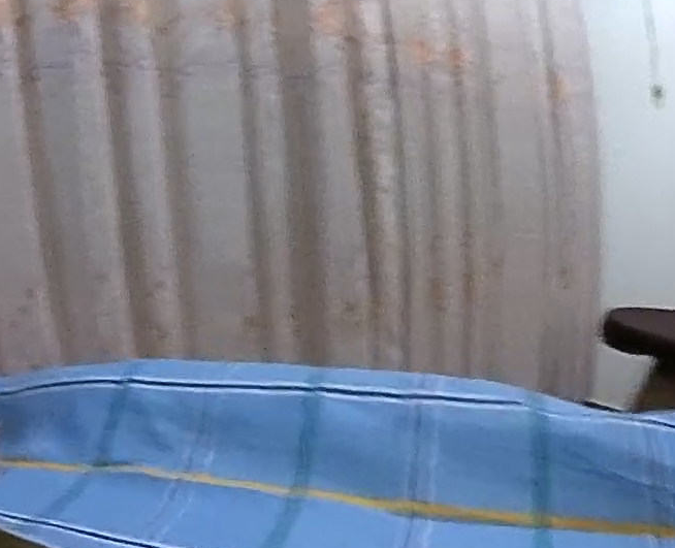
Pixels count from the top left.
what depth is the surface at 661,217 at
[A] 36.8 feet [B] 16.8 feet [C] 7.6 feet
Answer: [C] 7.6 feet
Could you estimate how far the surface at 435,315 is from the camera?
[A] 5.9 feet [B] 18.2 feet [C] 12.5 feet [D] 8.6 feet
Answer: [A] 5.9 feet
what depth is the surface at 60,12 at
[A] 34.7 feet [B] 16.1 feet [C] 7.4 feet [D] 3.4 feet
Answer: [D] 3.4 feet
